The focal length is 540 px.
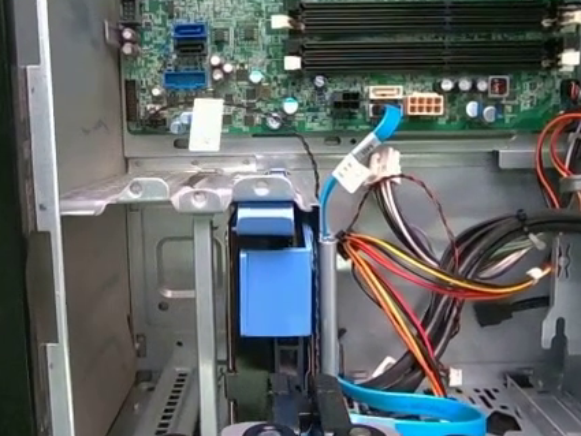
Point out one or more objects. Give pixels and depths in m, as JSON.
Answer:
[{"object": "green motherboard", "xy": [382, 4], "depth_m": 0.277}, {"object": "disk", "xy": [275, 289], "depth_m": 0.160}]

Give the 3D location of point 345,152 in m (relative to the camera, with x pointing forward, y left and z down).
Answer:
(0.303, -0.030, -0.037)

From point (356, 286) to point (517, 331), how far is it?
102mm

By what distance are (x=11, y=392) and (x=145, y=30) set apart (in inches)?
7.79

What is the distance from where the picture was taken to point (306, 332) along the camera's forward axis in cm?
16.3

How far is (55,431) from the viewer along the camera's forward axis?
15.5 centimetres

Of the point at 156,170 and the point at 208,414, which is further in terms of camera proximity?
the point at 156,170

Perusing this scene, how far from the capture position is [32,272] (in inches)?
5.71

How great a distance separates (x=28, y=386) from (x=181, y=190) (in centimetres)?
6.7

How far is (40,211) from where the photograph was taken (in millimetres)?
144

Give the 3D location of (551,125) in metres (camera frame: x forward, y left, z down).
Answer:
(0.276, -0.133, -0.048)

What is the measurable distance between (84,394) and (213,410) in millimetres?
83

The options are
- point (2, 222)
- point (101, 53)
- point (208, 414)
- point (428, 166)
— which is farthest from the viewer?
point (428, 166)

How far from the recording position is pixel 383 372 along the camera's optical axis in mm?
257

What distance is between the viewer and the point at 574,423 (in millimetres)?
292

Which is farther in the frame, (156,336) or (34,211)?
(156,336)

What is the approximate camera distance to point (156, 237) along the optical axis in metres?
0.314

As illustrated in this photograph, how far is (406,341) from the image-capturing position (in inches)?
9.75
